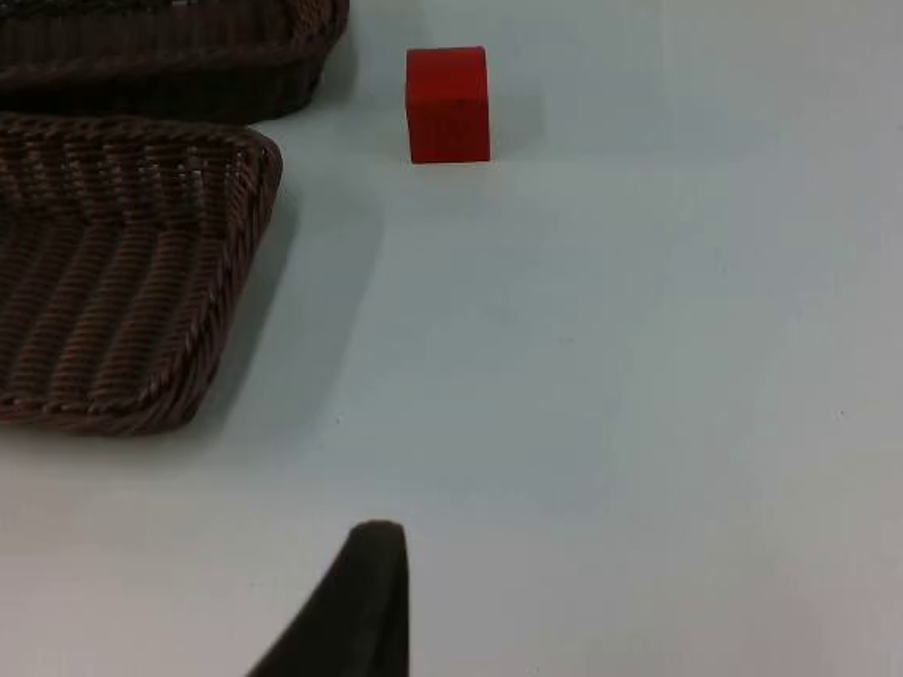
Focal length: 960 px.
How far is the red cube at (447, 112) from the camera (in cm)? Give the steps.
Actual span ≈ 6.6 cm
Endpoints: (446, 50), (449, 162)
Apparent span = √((449 − 446)² + (162 − 50)²) = 112 px
Depth = focal length × actual span ÷ apparent span = 960 × 6.6 ÷ 112 = 56.6 cm
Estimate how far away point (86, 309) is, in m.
0.51
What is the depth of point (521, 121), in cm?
61.4
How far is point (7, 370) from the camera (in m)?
0.49
